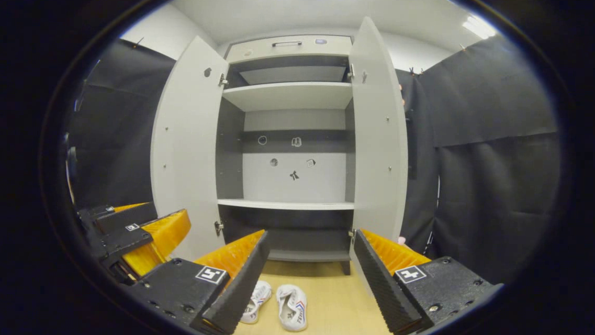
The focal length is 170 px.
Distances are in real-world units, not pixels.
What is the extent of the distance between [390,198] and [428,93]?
123.2cm

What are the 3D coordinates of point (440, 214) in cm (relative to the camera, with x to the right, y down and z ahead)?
(102.3, 38.6, 82.1)

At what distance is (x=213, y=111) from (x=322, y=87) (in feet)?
1.251

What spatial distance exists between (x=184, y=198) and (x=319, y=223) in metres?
0.571

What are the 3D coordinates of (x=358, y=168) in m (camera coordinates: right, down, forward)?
(0.176, 0.004, 0.464)

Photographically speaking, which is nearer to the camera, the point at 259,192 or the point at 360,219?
the point at 360,219

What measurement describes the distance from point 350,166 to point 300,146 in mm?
264

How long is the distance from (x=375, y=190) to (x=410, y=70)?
1358 millimetres

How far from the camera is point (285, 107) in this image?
72.3 cm

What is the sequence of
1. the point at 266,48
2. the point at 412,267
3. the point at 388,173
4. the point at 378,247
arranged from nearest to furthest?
the point at 412,267, the point at 378,247, the point at 388,173, the point at 266,48

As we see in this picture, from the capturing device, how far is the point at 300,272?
522 millimetres

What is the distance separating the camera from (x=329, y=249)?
20.45 inches

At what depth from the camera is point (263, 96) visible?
0.592m

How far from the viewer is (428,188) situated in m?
0.892

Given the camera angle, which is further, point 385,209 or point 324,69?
point 324,69

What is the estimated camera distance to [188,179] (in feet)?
1.256

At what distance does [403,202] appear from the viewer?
0.228 meters

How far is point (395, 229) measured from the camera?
0.229 meters

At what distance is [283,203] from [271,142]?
0.367 metres

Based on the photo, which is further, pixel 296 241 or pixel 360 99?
pixel 296 241

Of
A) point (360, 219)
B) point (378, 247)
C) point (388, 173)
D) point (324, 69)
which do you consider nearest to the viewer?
point (378, 247)

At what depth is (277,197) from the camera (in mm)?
779

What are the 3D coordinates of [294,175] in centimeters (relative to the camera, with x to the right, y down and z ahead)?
(-1.2, 4.2, 76.5)
